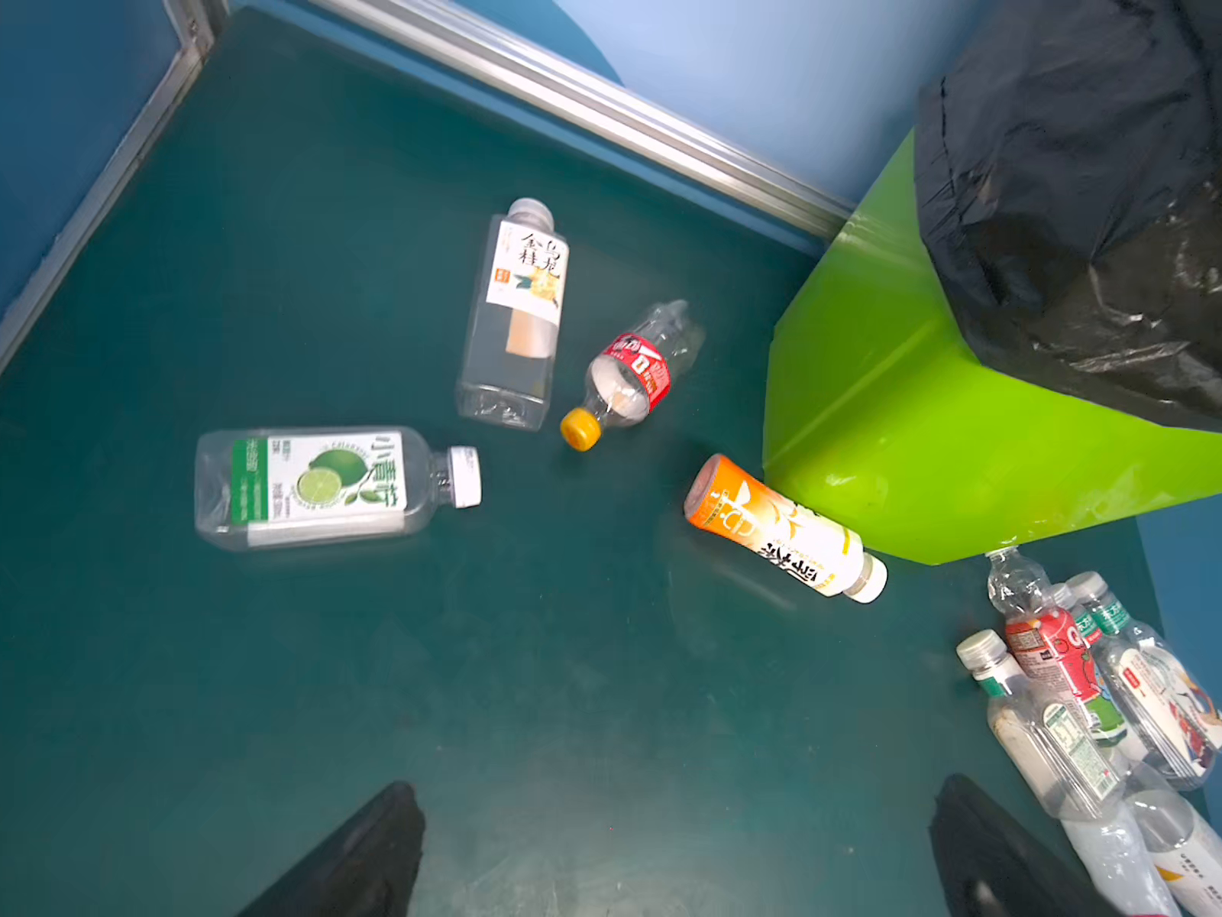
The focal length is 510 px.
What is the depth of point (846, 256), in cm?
43.0
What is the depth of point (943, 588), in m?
0.535
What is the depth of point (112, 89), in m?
0.381
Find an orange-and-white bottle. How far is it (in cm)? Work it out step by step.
Position in the image: (779, 528)
Endpoints: (772, 563), (805, 506)
Apparent size = √((805 - 772)² + (563 - 506)²) = 66 px
Physical size ≈ 5.1 cm
Depth = focal length · physical size / apparent size = 510 · 5.1 / 66 = 39.4 cm
